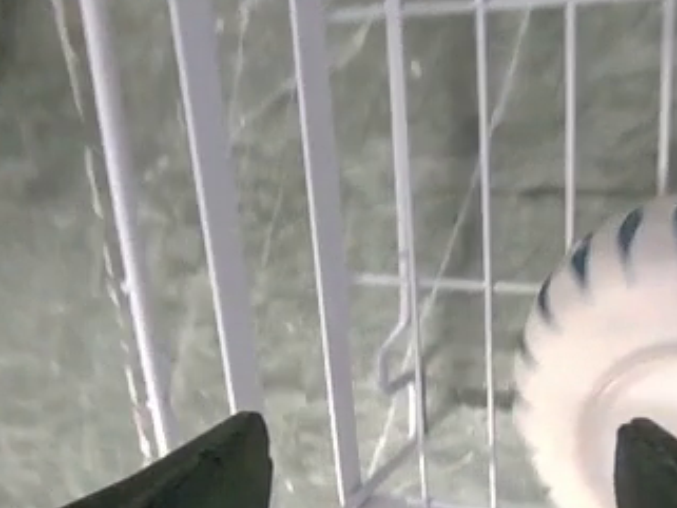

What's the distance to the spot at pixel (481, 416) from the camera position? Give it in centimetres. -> 32.7
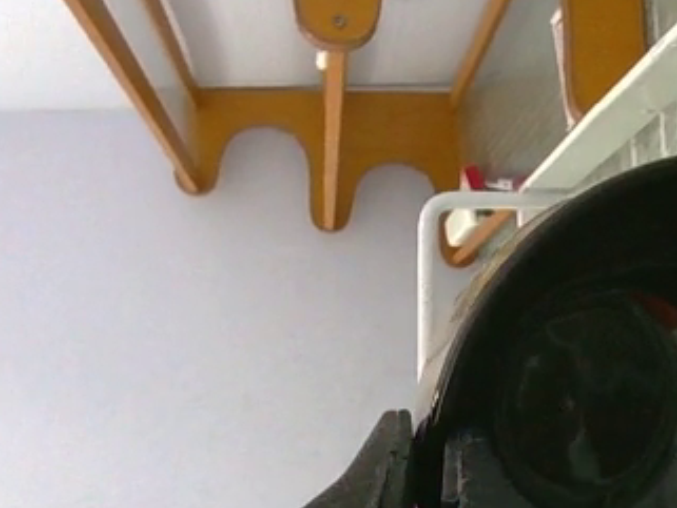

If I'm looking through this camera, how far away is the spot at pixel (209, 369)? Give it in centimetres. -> 89.8
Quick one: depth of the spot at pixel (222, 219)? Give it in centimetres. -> 92.0
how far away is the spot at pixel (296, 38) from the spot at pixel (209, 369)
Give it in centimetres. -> 35.0
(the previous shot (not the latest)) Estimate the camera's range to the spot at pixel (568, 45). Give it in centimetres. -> 27.5
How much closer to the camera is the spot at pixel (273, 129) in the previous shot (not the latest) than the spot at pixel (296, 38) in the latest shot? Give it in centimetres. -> 43.8
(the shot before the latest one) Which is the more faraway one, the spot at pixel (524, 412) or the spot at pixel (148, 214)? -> spot at pixel (148, 214)
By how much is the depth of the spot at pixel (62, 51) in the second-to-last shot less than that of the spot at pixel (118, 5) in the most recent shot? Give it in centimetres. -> 20.9
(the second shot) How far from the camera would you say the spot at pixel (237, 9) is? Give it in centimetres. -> 72.1
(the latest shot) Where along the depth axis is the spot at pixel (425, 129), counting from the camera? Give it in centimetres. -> 90.4
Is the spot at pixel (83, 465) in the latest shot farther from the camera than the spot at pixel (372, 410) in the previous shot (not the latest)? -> Yes
